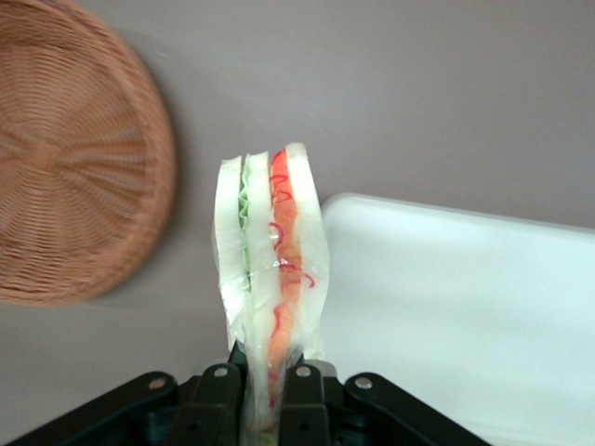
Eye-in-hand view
Input: Please estimate how far the tray at [465, 317] lies from the basket at [65, 158]. In millimetres, please.
Output: About 461 millimetres apart.
Input: If I'm looking through this camera, how far away is the sandwich at [271, 261]? In millimetres, please.
Output: It's 151 millimetres away.
Input: How do pixel [305, 307] and the basket at [65, 158] compare, which is closer to the camera?
Output: Pixel [305, 307], it seems.
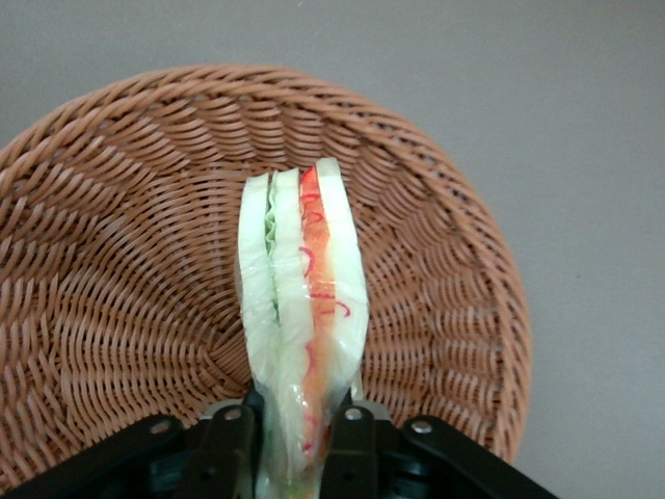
Input: Please estimate how far the sandwich at [301, 312] lies from pixel [392, 450]. In millimetres, please.
Output: About 55 millimetres apart.
Input: If I'm looking through this camera, how far away is the sandwich at [301, 312]? In millimetres, please.
Output: It's 143 millimetres away.
Input: How do pixel [399, 193] and pixel [392, 450] compare, which is closer to the camera?
Output: Pixel [392, 450], it seems.
